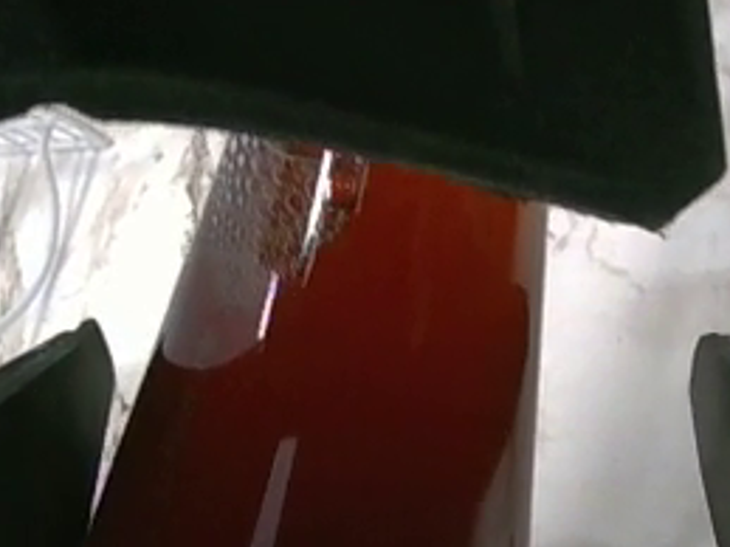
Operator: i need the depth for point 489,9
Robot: Around 9.2 centimetres.
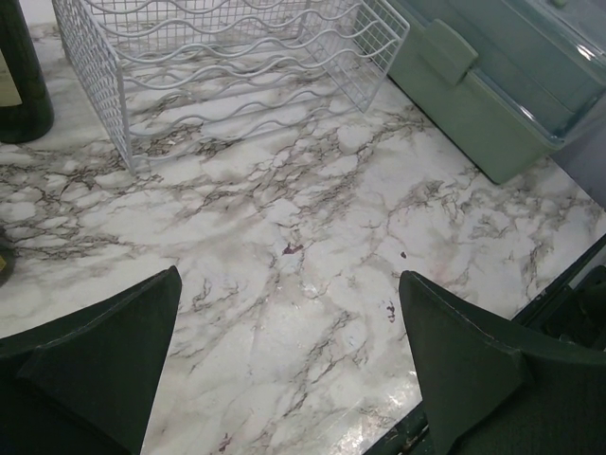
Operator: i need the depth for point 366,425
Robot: Around 35.2 centimetres.
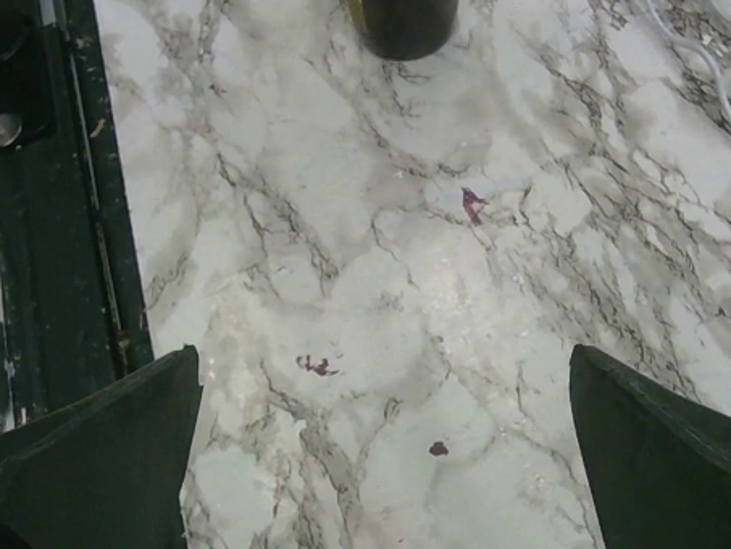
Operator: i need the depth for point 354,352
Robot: Around 35.9 centimetres.
